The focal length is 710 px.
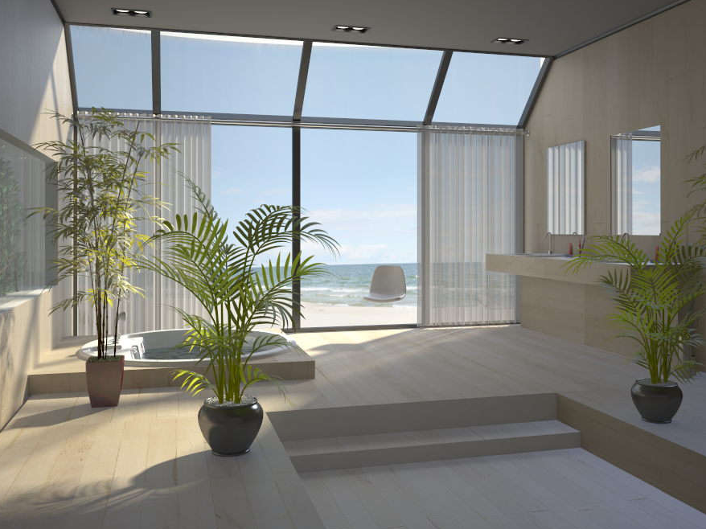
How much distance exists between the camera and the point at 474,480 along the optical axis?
373cm

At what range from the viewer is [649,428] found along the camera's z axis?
372cm

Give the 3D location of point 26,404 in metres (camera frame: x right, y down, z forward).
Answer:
(-1.92, 0.82, 4.26)

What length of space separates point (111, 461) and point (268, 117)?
4403 mm

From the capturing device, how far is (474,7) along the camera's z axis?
214 inches

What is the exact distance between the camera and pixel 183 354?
583cm

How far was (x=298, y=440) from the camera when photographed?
4.12 meters

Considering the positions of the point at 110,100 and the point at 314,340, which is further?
the point at 110,100

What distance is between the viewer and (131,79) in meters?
16.1

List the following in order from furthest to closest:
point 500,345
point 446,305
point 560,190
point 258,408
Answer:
1. point 446,305
2. point 560,190
3. point 500,345
4. point 258,408

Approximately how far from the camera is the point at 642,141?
572 cm

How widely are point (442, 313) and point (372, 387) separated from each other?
2865 millimetres

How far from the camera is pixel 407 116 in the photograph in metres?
17.4

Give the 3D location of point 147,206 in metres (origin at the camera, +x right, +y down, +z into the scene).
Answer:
(-1.91, -0.55, 6.64)

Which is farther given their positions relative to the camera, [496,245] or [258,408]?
[496,245]

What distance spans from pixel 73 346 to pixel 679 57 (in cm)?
513

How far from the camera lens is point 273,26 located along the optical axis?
5946mm

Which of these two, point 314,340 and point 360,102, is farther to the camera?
point 360,102

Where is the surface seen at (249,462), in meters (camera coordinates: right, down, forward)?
(-0.46, 0.87, 3.21)

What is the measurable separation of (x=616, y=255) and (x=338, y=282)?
38.7ft

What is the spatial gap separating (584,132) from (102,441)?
4.95m

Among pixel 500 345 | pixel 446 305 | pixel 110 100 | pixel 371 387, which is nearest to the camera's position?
pixel 371 387

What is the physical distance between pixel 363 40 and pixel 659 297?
12.4 ft
